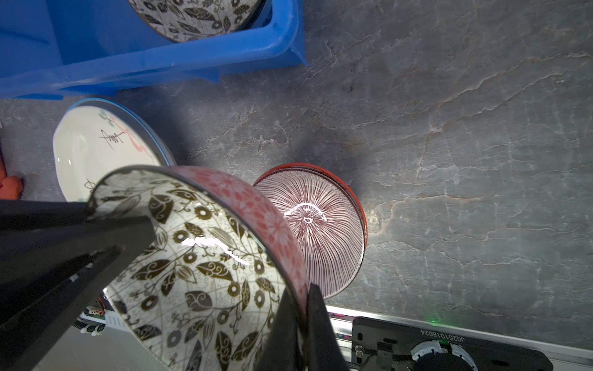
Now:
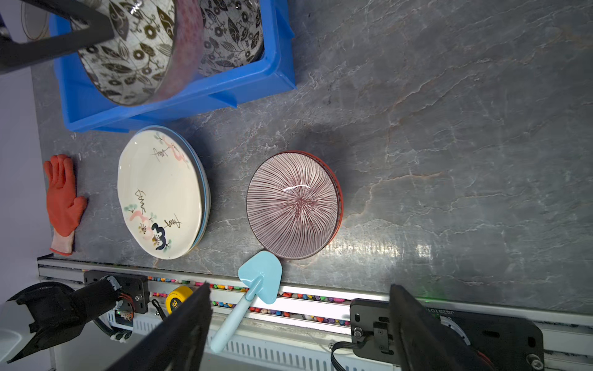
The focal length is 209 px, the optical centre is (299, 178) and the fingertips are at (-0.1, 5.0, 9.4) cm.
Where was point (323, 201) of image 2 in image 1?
[334, 223]
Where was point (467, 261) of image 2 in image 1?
[491, 293]
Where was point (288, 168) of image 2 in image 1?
[296, 185]
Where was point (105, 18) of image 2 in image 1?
out of view
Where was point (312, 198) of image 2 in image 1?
[320, 216]
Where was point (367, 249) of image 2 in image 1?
[380, 271]
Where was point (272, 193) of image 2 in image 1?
[275, 208]
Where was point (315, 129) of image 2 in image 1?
[328, 124]
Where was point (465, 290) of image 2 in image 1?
[481, 320]
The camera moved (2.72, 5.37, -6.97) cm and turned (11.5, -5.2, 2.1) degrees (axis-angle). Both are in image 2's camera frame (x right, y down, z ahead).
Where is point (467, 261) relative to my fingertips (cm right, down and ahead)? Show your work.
Match in image 1: (491, 293)
Lens distortion: small
With the camera's turn undone = (491, 293) rotated by (-11.5, 5.2, -2.1) degrees = (571, 363)
Disparity in x = 571 − 467 = 104 px
Pixels from centre = 571 − 299 = 272 px
Depth = (focal length × move right − pixels from centre × move ahead) / disparity = (209 × 2.72 − 272 × (-6.97)) / 104 = (568.48 − (-1895.84)) / 104 = 2464.32 / 104 = 23.7 cm
Right of the camera ≈ 19.0 cm
Down from the camera ≈ 8.8 cm
From the fingertips = (right, down, depth) − fingertips = (19.0, 8.8, 23.7) − (-0.1, 5.0, 9.4) = (19.1, 3.8, 14.3) cm
Between the fingers? no
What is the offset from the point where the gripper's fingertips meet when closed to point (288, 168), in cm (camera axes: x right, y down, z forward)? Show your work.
Match in image 1: (296, 185)
Lens distortion: small
With the camera's turn undone = (296, 185) rotated by (-11.5, 5.2, -2.1) degrees = (316, 228)
Disparity in y = 228 − 168 = 60 px
Pixels from centre = 228 − 178 = 50 px
Depth = (focal length × move down − pixels from centre × move ahead) / disparity = (209 × 5.37 − 50 × (-6.97)) / 60 = (1122.33 − (-348.5)) / 60 = 1470.83 / 60 = 24.5 cm
Right of the camera = (x − centre x) × depth / focal length = (288 − 299) × 24.5 / 209 = -1.3 cm
Down from the camera = (y − centre y) × depth / focal length = (168 − 178) × 24.5 / 209 = -1.2 cm
From the fingertips = (right, down, depth) − fingertips = (-1.3, -1.2, 24.5) − (-0.1, 5.0, 9.4) = (-1.2, -6.2, 15.1) cm
Between the fingers? no
